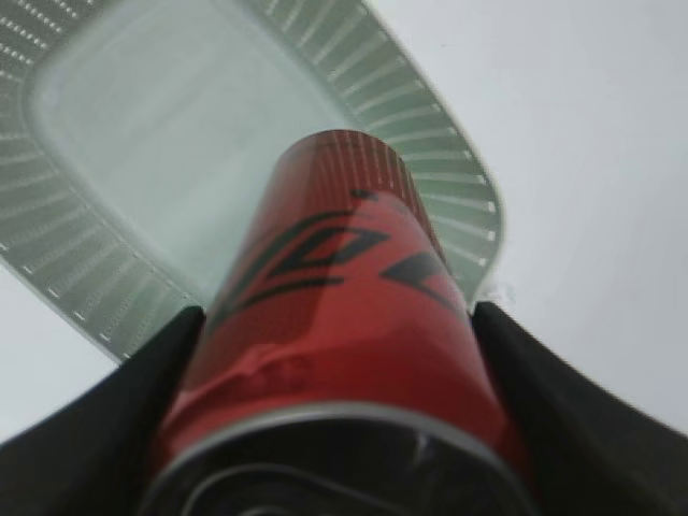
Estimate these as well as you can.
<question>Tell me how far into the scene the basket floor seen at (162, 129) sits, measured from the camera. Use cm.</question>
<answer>25.8</answer>
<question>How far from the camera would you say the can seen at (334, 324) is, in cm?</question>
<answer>8.0</answer>
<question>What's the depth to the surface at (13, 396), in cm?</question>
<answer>26.7</answer>
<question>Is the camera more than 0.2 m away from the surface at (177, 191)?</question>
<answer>yes</answer>
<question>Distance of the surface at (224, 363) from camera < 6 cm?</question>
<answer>no</answer>
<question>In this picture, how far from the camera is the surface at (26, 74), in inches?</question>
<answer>9.3</answer>
